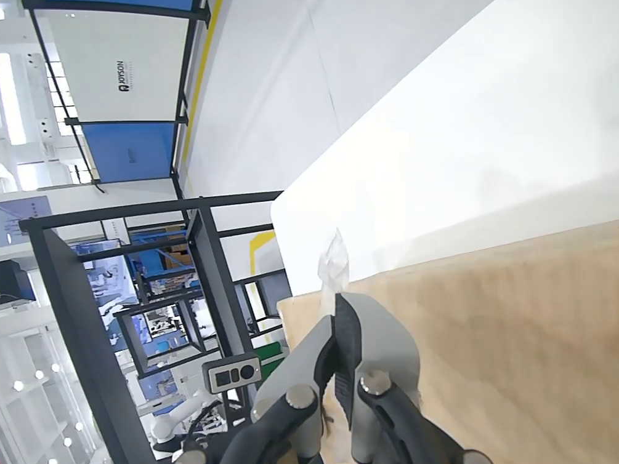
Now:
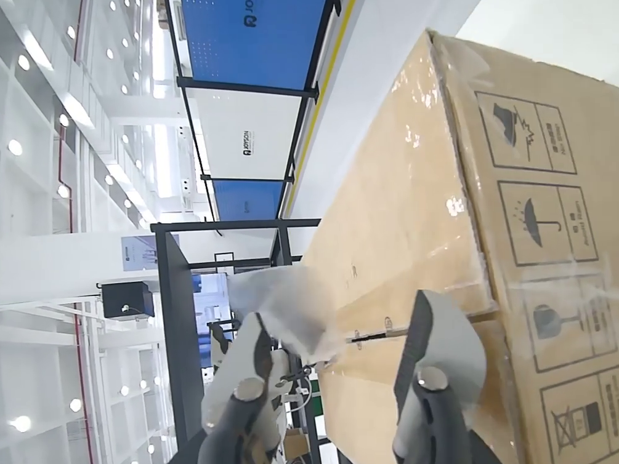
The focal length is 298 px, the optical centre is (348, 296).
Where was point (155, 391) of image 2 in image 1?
[55, 379]
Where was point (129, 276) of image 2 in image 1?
out of view
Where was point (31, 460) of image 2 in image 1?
out of view
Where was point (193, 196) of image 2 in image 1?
[55, 140]
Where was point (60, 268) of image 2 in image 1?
out of view
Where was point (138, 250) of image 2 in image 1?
out of view
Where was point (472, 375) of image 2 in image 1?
moved
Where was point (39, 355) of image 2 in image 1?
out of view
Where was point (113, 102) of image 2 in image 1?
out of view
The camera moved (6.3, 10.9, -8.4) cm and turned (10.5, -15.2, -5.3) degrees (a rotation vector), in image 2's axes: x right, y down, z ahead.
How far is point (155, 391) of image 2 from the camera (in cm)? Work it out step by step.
Match in image 1: (55, 379)
Lens distortion: too large to triangulate
Depth ≈ 508.1 cm
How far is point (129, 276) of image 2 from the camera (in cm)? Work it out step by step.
Match in image 1: out of view, so can't triangulate
Depth ≈ 334.3 cm
